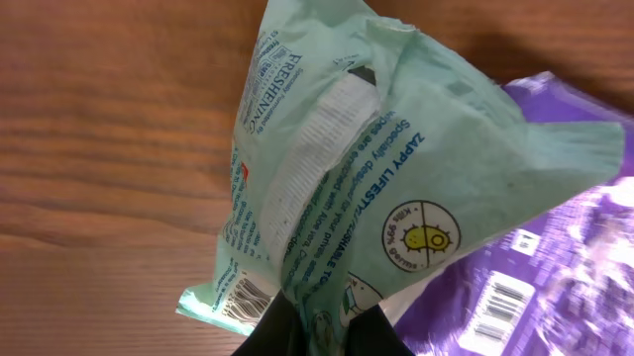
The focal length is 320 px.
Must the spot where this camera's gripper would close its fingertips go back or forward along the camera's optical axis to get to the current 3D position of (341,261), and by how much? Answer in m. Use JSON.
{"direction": "back", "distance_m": 0.025}

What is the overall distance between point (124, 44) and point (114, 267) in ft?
0.377

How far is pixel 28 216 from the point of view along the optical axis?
0.539 ft

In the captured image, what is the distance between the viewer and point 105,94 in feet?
0.517

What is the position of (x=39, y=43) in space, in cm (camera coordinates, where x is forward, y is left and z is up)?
(15.3, 13.4, 6.5)

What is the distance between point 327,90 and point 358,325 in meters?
0.053

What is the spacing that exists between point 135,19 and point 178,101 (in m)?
0.043

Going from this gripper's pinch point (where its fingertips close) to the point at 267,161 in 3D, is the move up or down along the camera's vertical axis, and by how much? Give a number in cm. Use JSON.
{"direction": "up", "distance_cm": 3.8}

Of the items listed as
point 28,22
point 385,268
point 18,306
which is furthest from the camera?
point 18,306

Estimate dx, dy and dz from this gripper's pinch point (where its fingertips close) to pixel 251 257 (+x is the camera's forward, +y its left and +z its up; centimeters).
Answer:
(0.4, 2.0, 0.9)

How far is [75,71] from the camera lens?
155mm

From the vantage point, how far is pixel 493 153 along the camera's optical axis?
0.064m

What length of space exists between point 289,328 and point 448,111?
0.054m

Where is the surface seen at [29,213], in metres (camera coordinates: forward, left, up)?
(0.164, 0.150, -0.018)

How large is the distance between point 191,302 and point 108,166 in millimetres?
81

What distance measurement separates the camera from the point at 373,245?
0.067m

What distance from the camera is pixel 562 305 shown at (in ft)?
0.375

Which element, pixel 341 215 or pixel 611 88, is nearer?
pixel 341 215

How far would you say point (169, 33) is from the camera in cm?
15.5

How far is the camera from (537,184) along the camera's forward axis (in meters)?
0.064

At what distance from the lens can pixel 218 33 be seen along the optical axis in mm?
156

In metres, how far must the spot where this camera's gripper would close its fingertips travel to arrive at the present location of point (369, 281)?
0.032

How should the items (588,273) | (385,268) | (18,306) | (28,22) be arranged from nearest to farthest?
(385,268) < (588,273) < (28,22) < (18,306)

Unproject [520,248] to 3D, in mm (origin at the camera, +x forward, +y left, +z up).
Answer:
(115, -72, -25)

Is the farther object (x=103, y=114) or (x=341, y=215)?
(x=103, y=114)

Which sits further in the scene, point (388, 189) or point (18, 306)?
point (18, 306)
